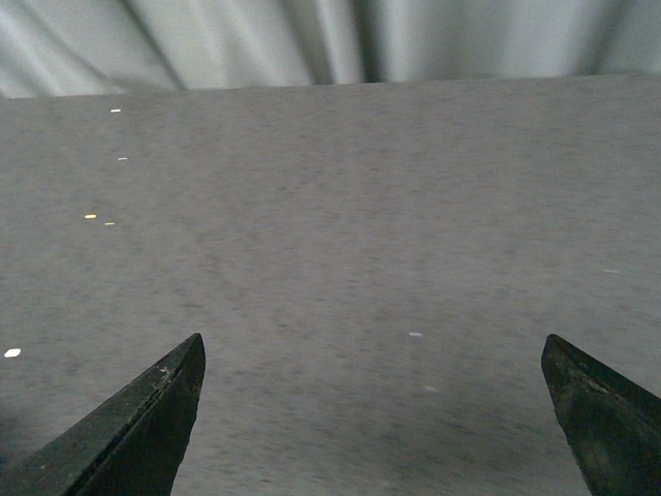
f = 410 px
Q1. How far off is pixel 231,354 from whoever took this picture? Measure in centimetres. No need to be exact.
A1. About 30 centimetres from the camera.

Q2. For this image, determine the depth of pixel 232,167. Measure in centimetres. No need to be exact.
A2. It's 39 centimetres away.

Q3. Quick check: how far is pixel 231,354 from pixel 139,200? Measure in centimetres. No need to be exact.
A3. It comes to 19 centimetres.

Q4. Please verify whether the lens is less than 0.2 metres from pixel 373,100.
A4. No.

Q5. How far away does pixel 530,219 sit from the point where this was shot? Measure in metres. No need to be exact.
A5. The depth is 0.31 metres.

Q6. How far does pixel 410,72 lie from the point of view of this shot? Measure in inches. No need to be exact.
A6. Around 17 inches.

